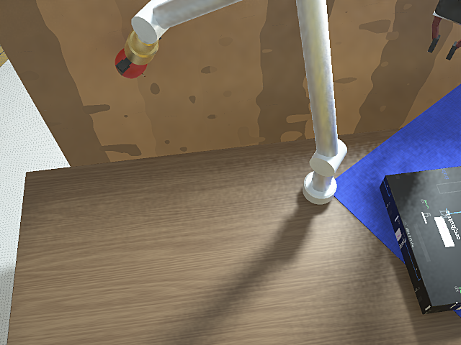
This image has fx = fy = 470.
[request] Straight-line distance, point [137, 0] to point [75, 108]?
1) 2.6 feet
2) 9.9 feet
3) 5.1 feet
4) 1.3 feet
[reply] 4
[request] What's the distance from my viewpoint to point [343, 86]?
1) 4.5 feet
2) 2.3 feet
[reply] 1
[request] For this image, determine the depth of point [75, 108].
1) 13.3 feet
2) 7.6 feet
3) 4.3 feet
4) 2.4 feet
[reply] 3
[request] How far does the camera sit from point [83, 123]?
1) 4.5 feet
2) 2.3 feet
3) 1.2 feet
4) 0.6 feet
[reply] 1
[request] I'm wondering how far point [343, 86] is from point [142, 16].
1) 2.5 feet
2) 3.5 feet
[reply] 1
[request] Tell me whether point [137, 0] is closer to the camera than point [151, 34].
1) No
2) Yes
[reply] 1
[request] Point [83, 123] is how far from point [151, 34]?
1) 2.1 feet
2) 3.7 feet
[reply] 1
